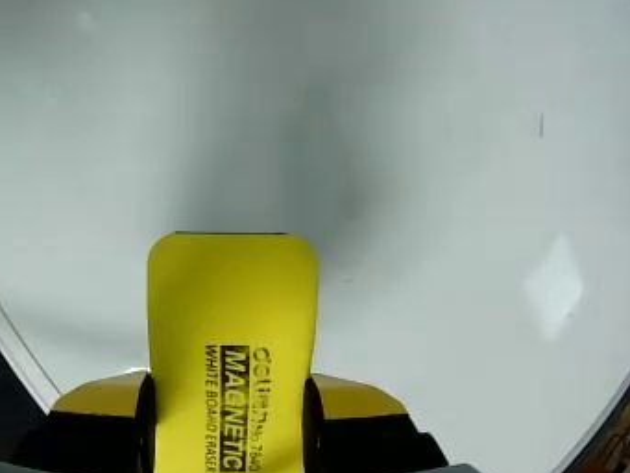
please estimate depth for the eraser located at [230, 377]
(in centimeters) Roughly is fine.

10 cm from the camera.

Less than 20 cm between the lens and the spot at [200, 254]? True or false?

True.

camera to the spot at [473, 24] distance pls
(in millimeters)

Around 213 mm.

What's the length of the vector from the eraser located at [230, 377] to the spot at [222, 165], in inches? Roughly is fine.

Roughly 4 in in a straight line.

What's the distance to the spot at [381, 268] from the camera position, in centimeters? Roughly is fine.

The spot at [381, 268] sits about 20 cm away.

